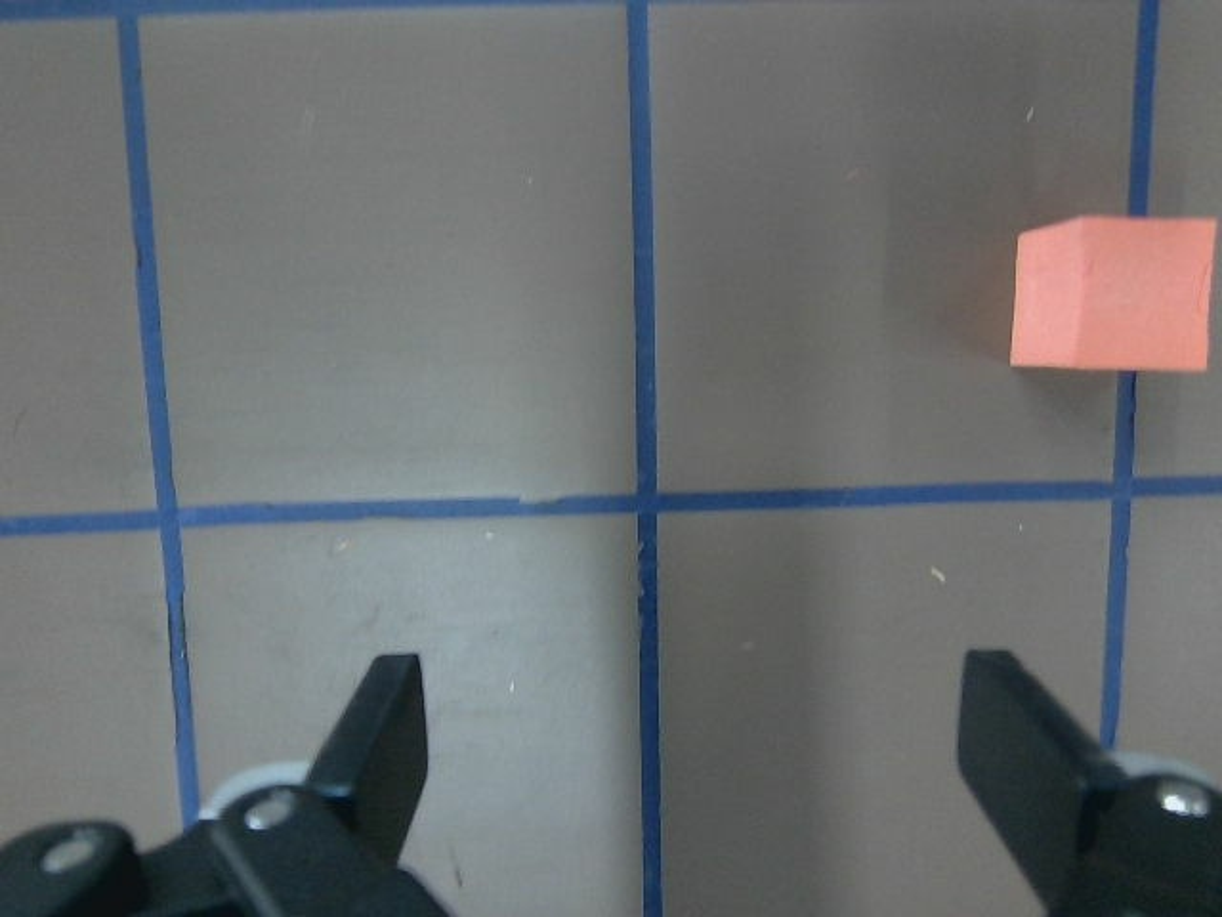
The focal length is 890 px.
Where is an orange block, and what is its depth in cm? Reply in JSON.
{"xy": [1110, 287], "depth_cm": 38.2}
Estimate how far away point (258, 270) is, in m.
0.43
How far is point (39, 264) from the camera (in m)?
0.43
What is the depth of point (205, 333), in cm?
43.7
